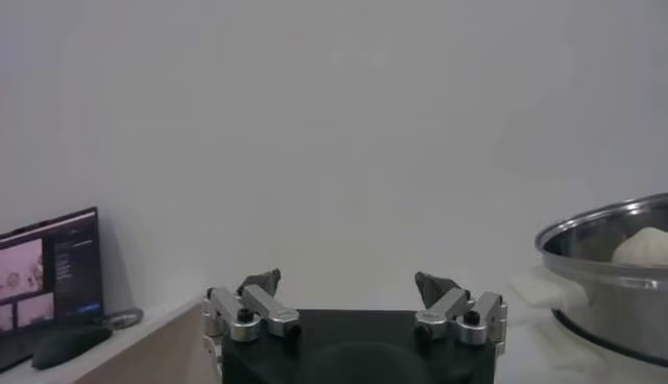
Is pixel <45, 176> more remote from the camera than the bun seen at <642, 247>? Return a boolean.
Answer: true
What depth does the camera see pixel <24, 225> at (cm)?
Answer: 82.9 centimetres from the camera.
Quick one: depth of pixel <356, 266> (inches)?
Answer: 27.4 inches.
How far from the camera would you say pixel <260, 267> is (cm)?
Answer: About 73.2 centimetres.
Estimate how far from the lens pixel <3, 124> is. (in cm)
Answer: It's roughly 82.4 centimetres from the lens.
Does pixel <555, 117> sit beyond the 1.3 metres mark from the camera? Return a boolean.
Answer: false
